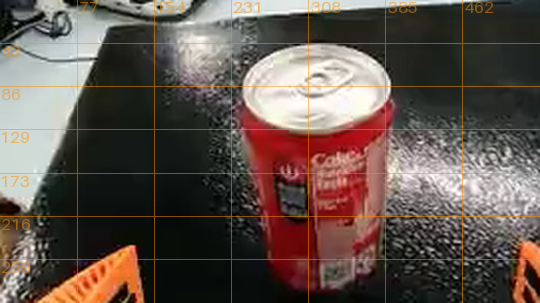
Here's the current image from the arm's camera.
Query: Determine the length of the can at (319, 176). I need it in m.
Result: 0.11
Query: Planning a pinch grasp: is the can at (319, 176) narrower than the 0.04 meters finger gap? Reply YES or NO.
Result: NO
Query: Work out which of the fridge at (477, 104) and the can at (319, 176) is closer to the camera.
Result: can
